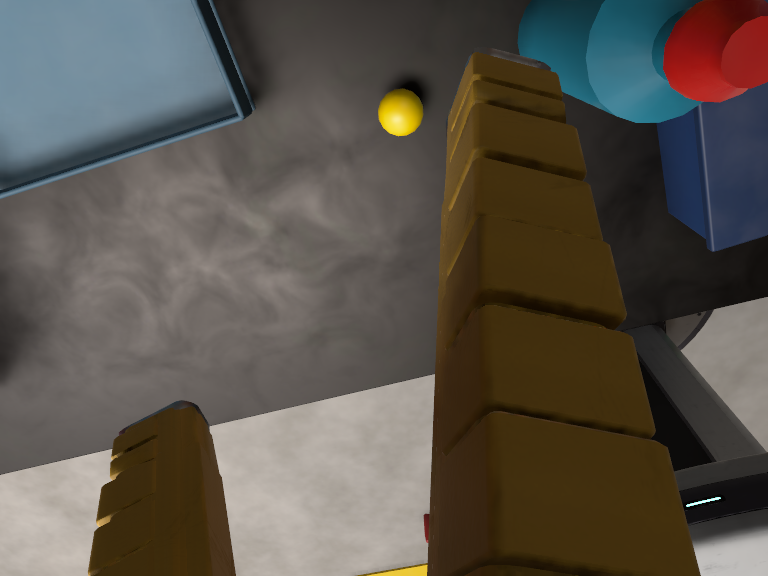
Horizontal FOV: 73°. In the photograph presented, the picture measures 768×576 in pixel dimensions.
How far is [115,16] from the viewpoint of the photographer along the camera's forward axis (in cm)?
34.6

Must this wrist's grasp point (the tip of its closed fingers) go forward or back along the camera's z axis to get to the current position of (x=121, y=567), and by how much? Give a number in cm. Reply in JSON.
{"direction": "back", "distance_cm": 4.3}

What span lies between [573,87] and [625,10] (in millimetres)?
55

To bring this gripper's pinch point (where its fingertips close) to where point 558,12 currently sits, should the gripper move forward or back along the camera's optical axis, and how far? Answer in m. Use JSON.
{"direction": "forward", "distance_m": 0.134}

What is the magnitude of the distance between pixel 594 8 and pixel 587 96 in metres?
0.040

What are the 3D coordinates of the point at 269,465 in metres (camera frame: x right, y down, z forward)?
(-0.377, 0.585, 1.699)

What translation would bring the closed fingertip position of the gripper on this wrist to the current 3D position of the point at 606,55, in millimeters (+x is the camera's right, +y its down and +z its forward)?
(90, -121, 83)

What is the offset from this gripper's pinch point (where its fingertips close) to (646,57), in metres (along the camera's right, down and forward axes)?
(0.102, -0.115, 0.073)

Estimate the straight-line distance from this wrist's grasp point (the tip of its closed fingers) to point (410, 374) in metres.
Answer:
0.353

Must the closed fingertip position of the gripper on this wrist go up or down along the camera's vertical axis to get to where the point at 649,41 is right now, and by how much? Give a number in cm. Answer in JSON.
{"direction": "up", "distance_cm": 12.1}

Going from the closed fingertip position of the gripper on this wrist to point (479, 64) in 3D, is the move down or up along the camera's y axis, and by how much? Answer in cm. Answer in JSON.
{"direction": "up", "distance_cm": 5.9}

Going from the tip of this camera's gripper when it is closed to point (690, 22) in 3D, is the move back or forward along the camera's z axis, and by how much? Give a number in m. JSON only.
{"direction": "forward", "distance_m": 0.041}

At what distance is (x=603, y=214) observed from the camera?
410 mm

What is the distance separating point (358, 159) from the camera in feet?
1.288

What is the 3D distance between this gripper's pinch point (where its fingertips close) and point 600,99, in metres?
0.172

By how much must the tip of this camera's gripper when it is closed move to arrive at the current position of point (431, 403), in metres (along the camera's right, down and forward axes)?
(0.138, 0.330, 1.428)

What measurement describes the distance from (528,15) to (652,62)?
146 millimetres

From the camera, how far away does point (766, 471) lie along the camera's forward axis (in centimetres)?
46.3

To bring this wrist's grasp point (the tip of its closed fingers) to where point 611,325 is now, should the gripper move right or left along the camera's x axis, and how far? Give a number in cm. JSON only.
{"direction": "right", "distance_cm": 1.9}

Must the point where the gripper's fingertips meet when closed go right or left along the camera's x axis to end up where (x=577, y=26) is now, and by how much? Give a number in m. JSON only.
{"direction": "right", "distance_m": 0.084}
